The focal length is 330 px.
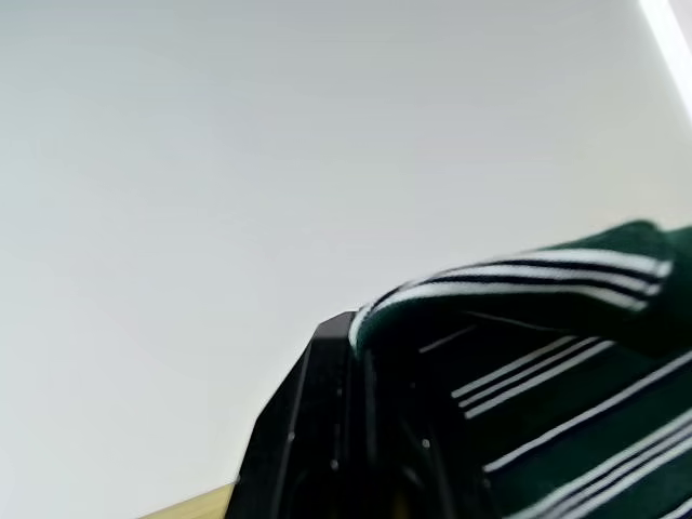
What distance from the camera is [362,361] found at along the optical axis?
68 mm

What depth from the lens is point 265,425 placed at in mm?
59

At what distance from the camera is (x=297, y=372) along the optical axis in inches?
2.58
